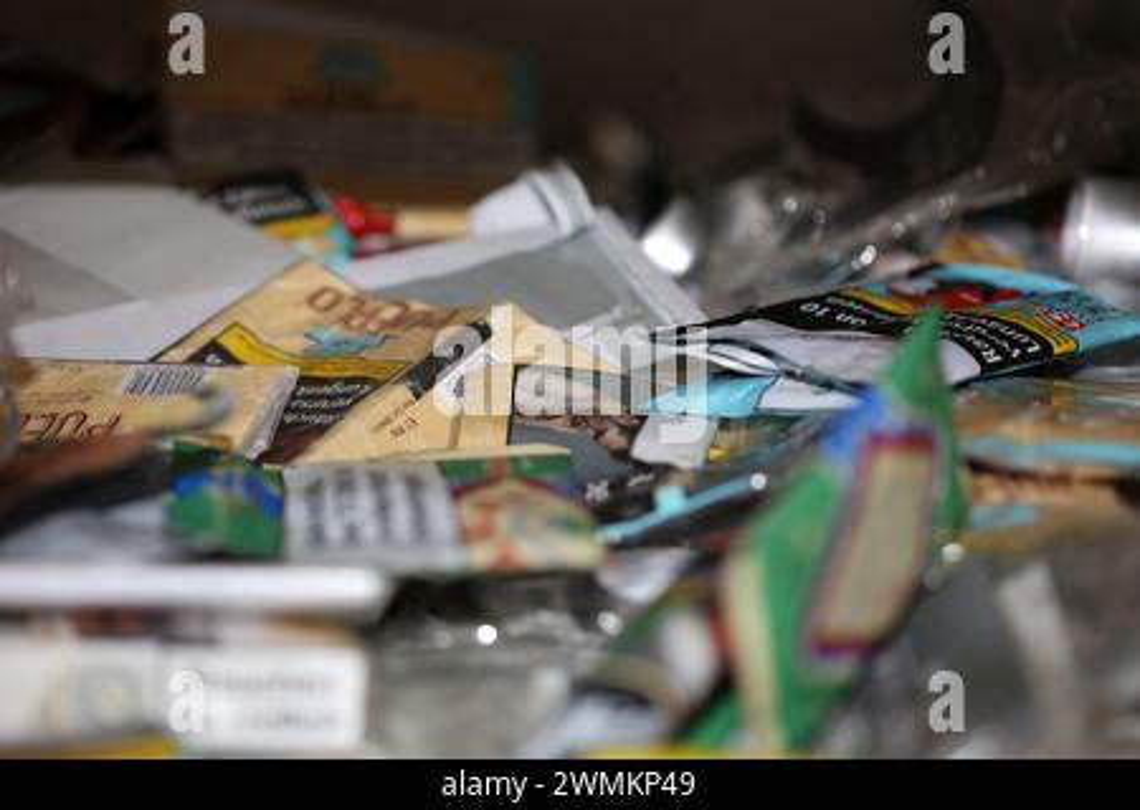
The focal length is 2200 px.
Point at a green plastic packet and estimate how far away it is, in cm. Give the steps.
Location: (844, 545)
Endpoints: (753, 732), (936, 312)
Span in the image = √((936 - 753)² + (732 - 312)²) = 458 px
Physical span ≈ 11.3 cm
Distance = focal length · physical span / span in the image = 2200 · 11.3 / 458 = 54.3 cm
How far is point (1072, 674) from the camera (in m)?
0.585
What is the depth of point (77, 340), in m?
0.763
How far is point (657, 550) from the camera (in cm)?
61.8
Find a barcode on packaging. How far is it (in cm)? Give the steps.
Location: (160, 380)
Endpoints: (120, 386), (206, 373)
Span in the image = √((206 - 120)² + (386 - 373)²) = 87 px
Physical span ≈ 2.8 cm
Distance = focal length · physical span / span in the image = 2200 · 2.8 / 87 = 70.8 cm
